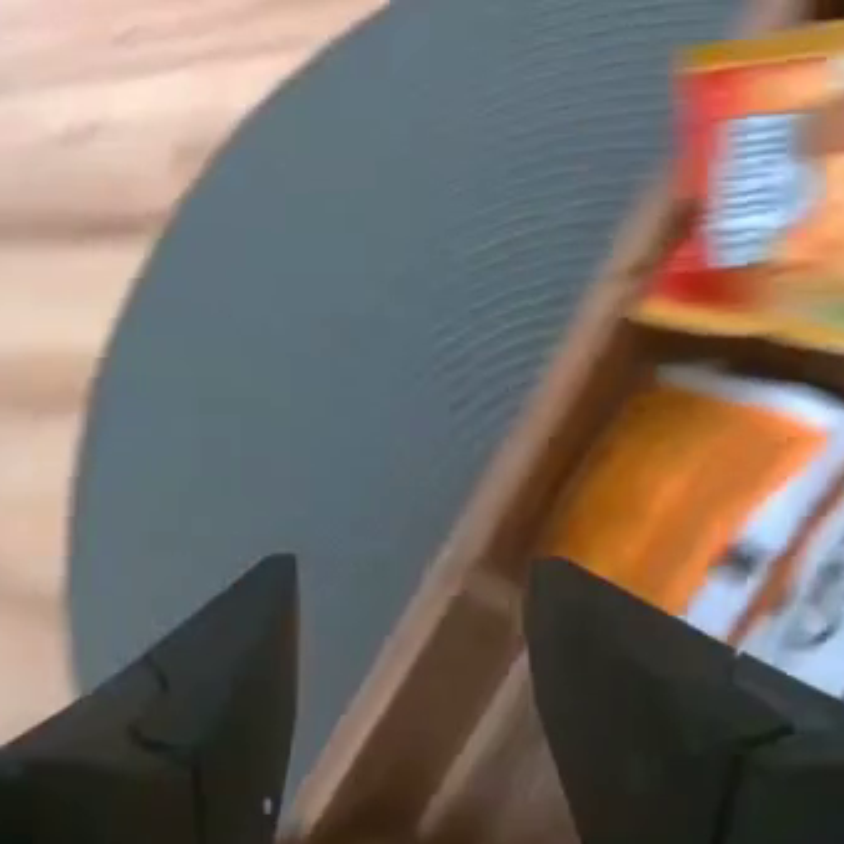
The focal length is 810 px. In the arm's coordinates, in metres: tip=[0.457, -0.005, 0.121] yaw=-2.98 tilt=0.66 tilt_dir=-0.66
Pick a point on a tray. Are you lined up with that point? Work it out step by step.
Tray: at (487, 542)
Going straight down, the gripper lands at: (602, 563)
Gap right in the image ≈ -0.016 m
Gap up in the image ≈ 0.006 m
Image right, in the arm's axes = (cos(yaw), sin(yaw)) = (cos(-2.98), sin(-2.98)) = (-0.987, -0.161)
Image up, in the arm's axes = (-sin(yaw), cos(yaw)) = (0.161, -0.987)
Move = gap right · image right + gap up · image up = -0.016 · (-0.987, -0.161) + 0.006 · (0.161, -0.987) = (0.017, -0.003) m
New position = tip + move = (0.457, -0.005) + (0.017, -0.003) = (0.474, -0.008) m
Length of the move = √(0.017² + (-0.003)²) = 0.017 m
Lined up (within 0.02 m)? 0.017 < 0.02, so yes
